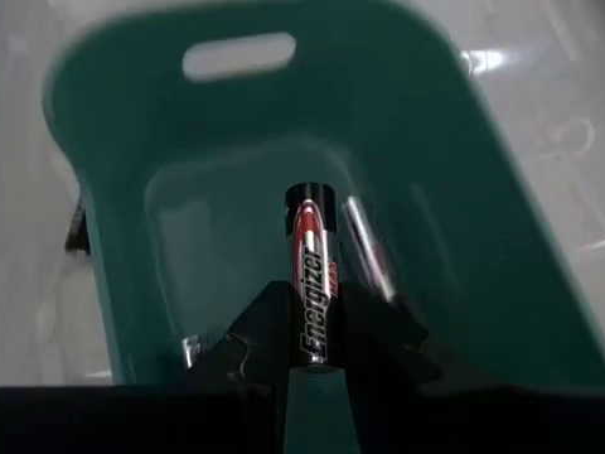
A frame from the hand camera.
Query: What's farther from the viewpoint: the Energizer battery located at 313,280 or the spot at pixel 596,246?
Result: The spot at pixel 596,246, it's more distant.
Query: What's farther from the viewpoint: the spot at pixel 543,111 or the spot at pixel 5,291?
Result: The spot at pixel 543,111, it's more distant.
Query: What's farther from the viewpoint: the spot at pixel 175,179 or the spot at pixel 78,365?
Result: The spot at pixel 175,179, it's more distant.
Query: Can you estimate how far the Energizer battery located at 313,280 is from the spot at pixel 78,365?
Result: Around 3.2 in, point to point.
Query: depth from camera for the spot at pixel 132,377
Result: The camera is 3.8 in from the spot at pixel 132,377.
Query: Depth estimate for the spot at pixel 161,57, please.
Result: Looks like 4.2 in.
